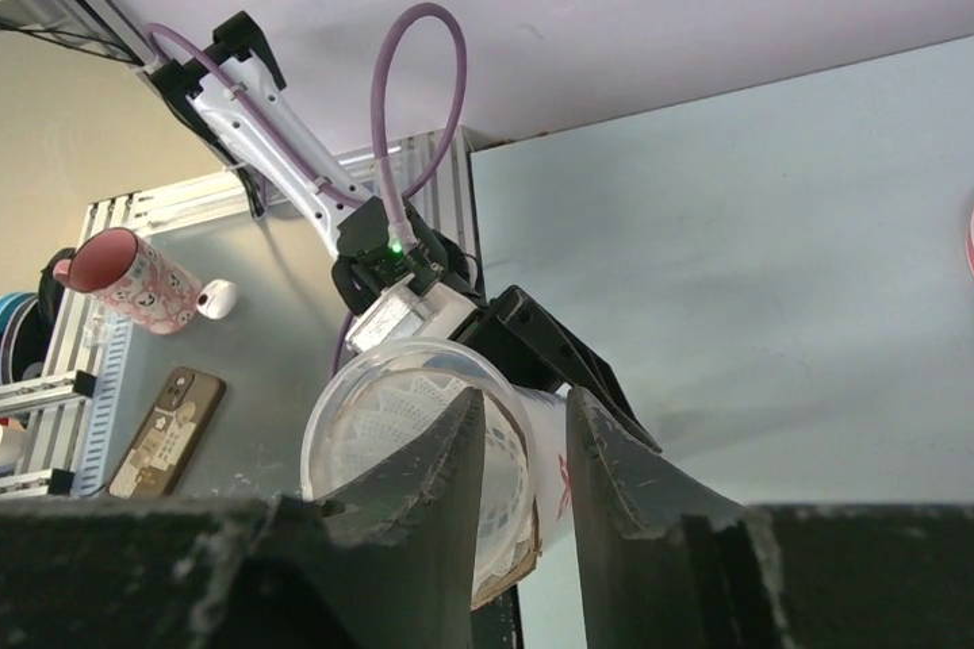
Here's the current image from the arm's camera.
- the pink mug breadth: 8.4 cm.
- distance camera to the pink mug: 64.1 cm.
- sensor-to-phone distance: 65.1 cm.
